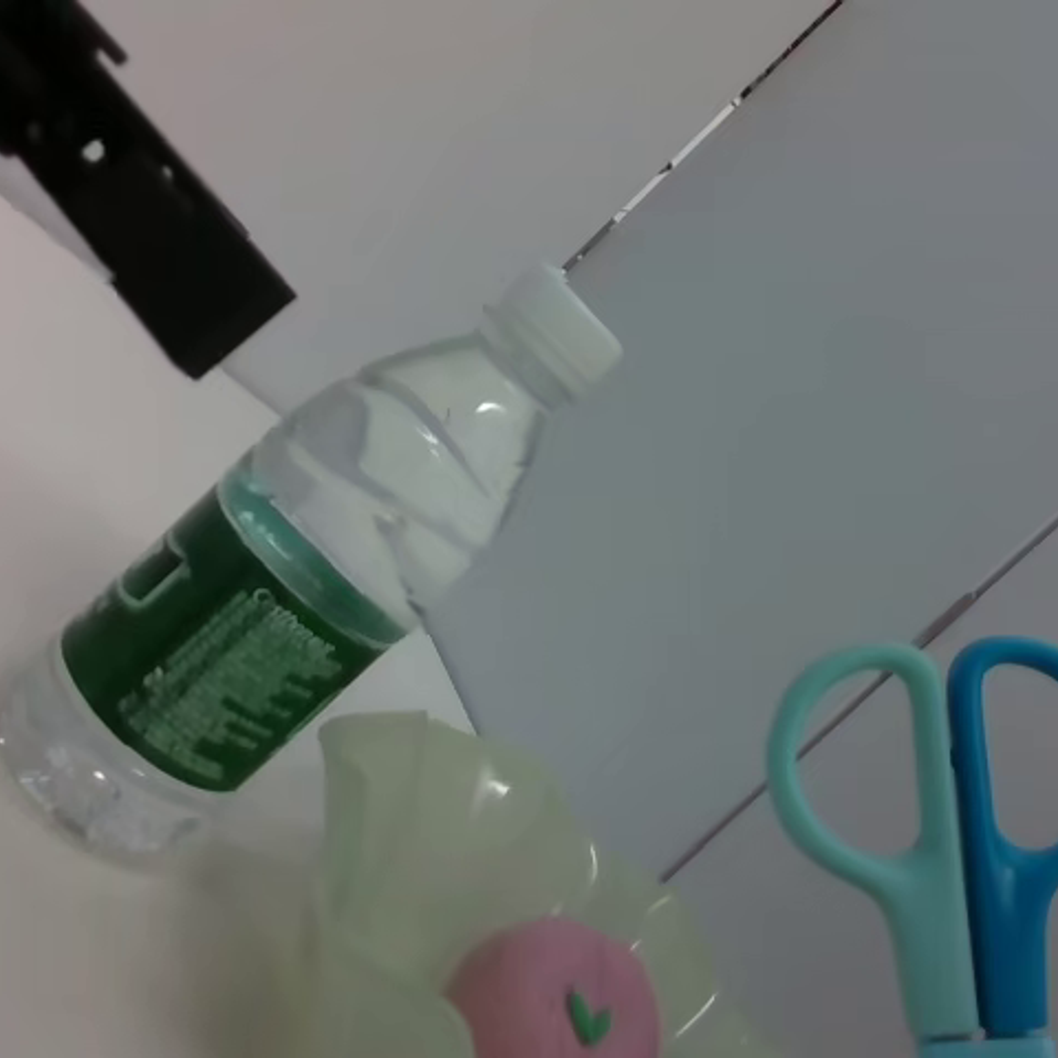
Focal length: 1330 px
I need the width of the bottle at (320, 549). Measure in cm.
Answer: 5.7 cm.
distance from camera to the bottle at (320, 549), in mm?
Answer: 312 mm.
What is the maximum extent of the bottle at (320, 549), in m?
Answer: 0.174 m.
